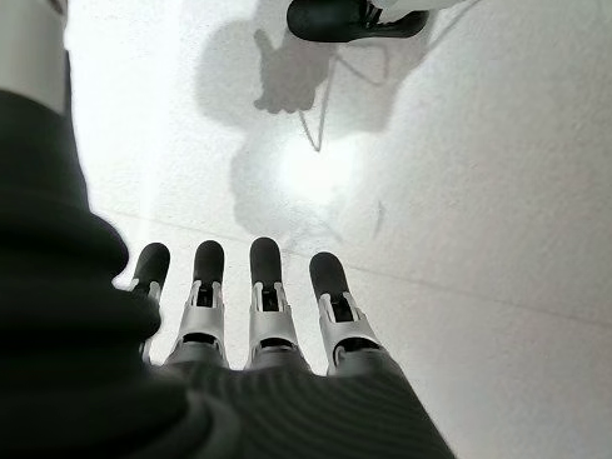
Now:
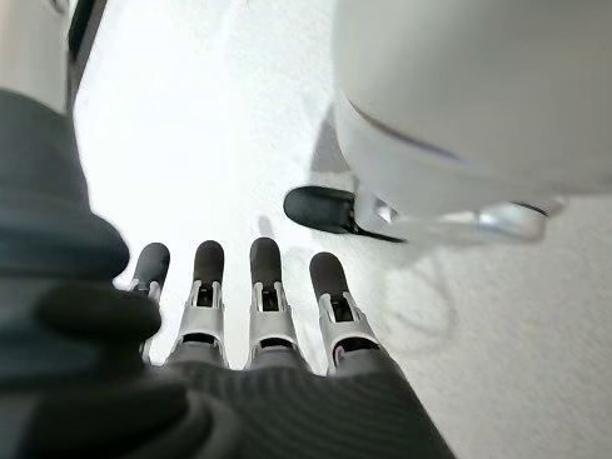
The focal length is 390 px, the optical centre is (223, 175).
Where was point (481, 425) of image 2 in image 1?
[475, 184]
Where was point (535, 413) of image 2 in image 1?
[523, 162]
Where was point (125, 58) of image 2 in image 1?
out of view
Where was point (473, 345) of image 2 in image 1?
[468, 116]
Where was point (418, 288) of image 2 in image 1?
[417, 74]
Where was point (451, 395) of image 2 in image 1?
[448, 164]
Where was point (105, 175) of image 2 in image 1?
[78, 14]
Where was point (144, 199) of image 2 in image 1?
[128, 34]
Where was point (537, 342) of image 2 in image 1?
[525, 100]
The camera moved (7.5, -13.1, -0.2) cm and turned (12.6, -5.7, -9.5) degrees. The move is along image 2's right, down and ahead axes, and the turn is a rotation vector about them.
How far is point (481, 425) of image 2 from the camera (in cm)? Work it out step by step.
Match in image 1: (475, 184)
Lens distortion: too large to triangulate
Depth by eye: about 54.7 cm
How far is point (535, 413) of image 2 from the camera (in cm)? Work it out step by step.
Match in image 1: (523, 162)
Lens distortion: too large to triangulate
Depth by eye: about 53.5 cm
